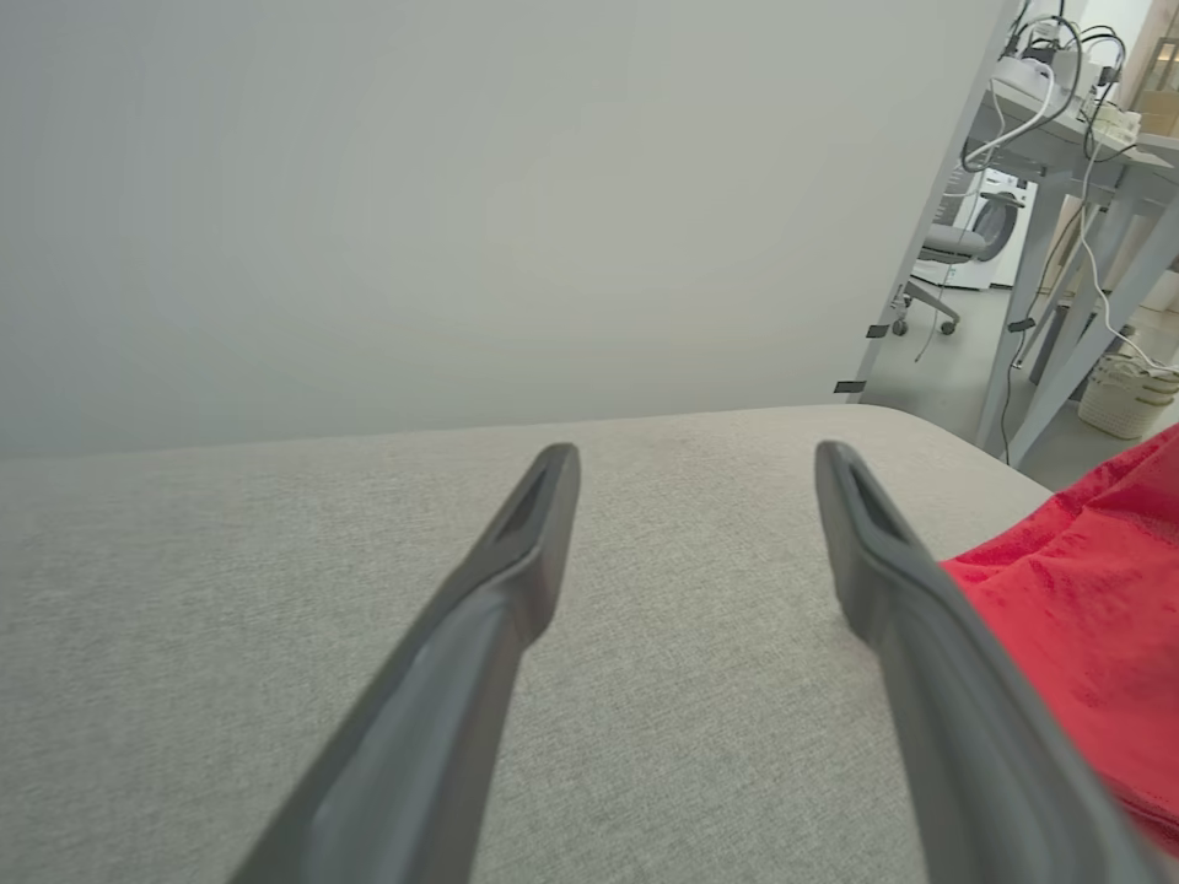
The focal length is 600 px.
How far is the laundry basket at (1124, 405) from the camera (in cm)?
162.0
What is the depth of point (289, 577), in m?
0.259
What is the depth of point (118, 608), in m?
0.227
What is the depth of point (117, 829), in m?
0.163
